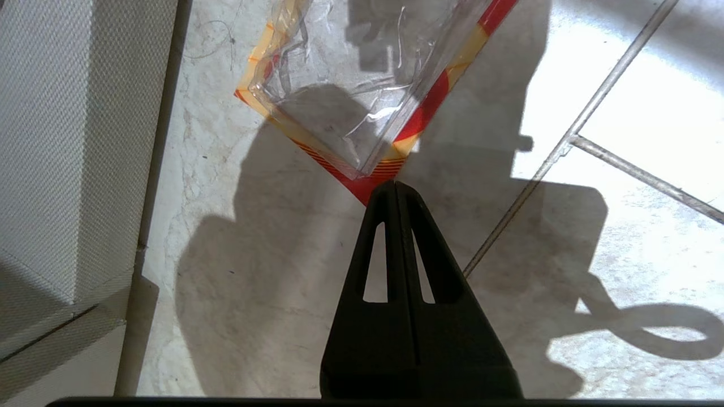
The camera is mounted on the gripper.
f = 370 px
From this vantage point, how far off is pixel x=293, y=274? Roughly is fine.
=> 16 centimeters.
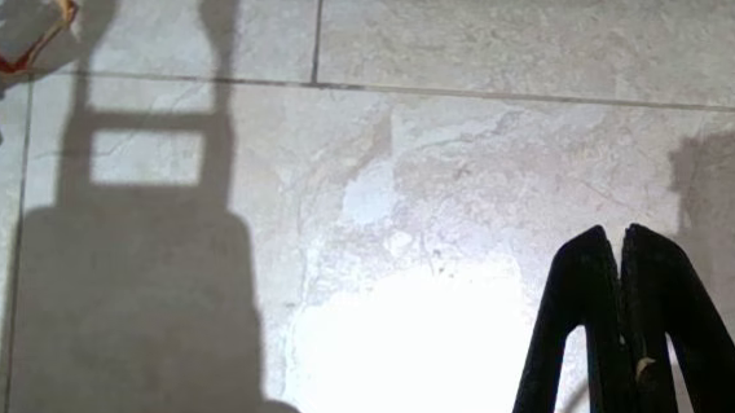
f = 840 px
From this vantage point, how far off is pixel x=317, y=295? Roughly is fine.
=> 57 centimeters.
